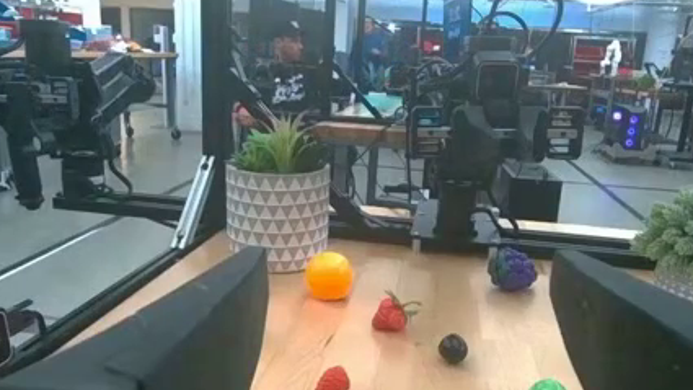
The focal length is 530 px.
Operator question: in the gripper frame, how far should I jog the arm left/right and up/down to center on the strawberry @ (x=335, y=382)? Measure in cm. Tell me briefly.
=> You'd move 3.3 centimetres left and 22.7 centimetres down.
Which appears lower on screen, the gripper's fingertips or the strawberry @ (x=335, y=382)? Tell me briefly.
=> In the picture, the strawberry @ (x=335, y=382) appears lower than the gripper's fingertips.
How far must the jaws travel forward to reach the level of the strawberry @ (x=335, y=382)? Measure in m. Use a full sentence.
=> The remaining forward travel before the fingers are even with the strawberry @ (x=335, y=382) is 0.240 metres.
